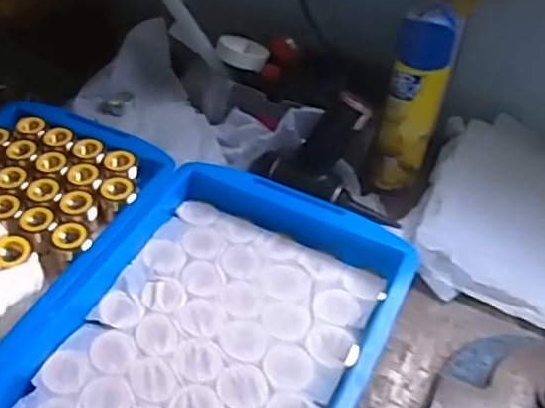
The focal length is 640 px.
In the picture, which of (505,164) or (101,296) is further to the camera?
(505,164)

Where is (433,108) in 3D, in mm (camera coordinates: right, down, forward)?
(165, -105, 742)

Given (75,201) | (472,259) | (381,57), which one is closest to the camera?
(75,201)

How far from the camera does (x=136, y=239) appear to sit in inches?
24.07

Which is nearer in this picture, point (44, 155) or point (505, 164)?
point (44, 155)

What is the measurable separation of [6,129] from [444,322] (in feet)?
1.648

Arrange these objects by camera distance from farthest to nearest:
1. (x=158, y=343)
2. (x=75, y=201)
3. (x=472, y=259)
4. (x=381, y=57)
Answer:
(x=381, y=57)
(x=472, y=259)
(x=75, y=201)
(x=158, y=343)

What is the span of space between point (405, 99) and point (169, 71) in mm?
327

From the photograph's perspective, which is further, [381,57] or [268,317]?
[381,57]

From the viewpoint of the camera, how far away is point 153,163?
2.228 feet

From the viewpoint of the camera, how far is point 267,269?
629 millimetres

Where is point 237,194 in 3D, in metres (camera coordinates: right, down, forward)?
(-0.039, -0.010, 0.671)

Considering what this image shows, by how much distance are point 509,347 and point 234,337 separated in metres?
0.224

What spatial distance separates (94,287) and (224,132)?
29.4 cm

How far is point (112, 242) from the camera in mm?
585

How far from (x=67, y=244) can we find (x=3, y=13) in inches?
20.18

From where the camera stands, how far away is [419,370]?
63.7 cm

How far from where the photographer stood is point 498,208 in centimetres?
73.4

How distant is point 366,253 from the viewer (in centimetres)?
63.8

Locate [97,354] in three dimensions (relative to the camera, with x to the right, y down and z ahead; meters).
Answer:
(-0.150, 0.129, 0.540)

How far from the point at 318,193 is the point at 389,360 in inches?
7.61

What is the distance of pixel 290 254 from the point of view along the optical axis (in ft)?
2.117

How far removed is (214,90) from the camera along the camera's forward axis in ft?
2.637
